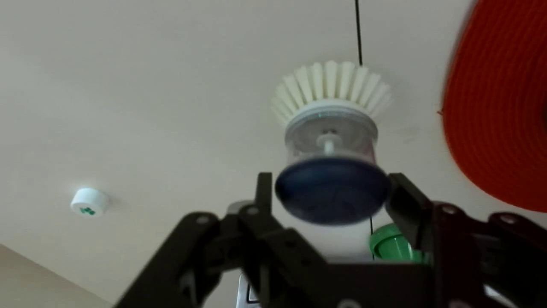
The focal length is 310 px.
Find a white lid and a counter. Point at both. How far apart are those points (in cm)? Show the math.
White lid: pixel (88, 202), depth ~ 29.6 cm
Counter: pixel (171, 128), depth ~ 23.8 cm
Gap across the image ~ 11.7 cm
Depth gap = 29.6 - 23.8 = 5.8 cm
Straight-line distance = sqrt(gap across the image**2 + depth gap**2) = sqrt(11.7**2 + 5.8**2) = 13.1 cm
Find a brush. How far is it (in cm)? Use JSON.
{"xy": [333, 143], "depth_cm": 15.8}
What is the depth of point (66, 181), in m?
0.293
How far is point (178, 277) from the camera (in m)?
0.086
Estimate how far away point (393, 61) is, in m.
0.191
